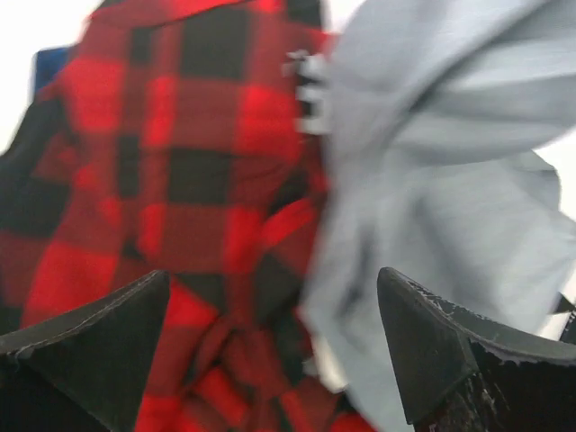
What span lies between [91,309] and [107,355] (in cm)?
1.4

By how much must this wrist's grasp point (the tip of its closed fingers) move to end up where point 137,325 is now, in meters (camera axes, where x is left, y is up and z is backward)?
(0.043, -0.010, 0.034)

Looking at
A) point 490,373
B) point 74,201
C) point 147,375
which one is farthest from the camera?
point 74,201

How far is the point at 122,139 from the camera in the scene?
0.194 meters

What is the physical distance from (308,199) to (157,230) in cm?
9.0

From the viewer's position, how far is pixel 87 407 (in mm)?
87

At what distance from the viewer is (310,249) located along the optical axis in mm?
195

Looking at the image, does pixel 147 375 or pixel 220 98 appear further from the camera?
pixel 220 98

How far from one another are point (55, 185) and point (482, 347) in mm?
245

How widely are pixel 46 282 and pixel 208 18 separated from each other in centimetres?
18.0

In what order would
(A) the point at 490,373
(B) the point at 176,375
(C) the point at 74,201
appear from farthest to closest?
1. (C) the point at 74,201
2. (B) the point at 176,375
3. (A) the point at 490,373

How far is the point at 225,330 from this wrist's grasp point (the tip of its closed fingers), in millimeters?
72

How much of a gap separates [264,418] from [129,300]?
0.130 metres

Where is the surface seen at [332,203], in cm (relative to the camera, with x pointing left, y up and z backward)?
(-2.4, 0.9, -21.4)

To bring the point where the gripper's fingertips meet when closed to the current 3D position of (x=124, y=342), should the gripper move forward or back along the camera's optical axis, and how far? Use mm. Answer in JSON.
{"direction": "back", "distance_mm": 42}

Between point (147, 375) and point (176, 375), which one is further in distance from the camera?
point (176, 375)

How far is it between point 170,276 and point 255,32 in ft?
0.475

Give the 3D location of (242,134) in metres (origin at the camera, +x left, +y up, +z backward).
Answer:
(0.028, 0.047, -0.197)

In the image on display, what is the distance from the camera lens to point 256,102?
0.194m

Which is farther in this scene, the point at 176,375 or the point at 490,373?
the point at 176,375

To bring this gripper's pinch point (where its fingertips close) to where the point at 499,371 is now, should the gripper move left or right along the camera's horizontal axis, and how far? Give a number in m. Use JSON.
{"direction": "right", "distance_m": 0.047}

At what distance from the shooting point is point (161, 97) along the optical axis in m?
0.192

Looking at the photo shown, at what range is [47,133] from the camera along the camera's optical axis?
0.213m

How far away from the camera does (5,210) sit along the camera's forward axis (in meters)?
0.223

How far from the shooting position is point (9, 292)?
0.209 m

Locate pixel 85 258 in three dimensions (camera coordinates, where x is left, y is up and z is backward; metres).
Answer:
(0.127, -0.024, -0.213)

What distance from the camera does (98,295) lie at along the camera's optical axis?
0.684ft
